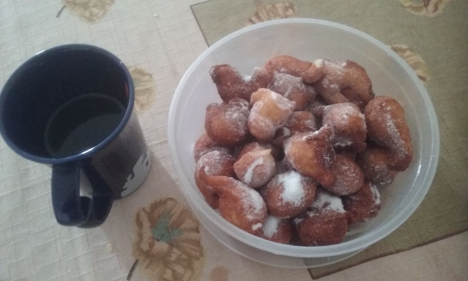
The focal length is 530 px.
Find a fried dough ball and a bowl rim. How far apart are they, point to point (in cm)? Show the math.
Fried dough ball: pixel (390, 129), depth ≈ 39.2 cm
Bowl rim: pixel (291, 248), depth ≈ 36.5 cm
Difference across the image ≈ 11.2 cm
Depth difference = 39.2 - 36.5 = 2.7 cm
Straight-line distance = √(difference across the image² + depth difference²) = √(11.2² + 2.7²) = 11.5 cm
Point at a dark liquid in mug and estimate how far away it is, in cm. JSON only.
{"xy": [82, 124], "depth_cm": 42.2}
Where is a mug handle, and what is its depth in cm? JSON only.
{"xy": [76, 202], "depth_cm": 34.6}
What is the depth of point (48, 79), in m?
0.399
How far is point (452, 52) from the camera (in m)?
0.507
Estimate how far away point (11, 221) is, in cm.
42.6
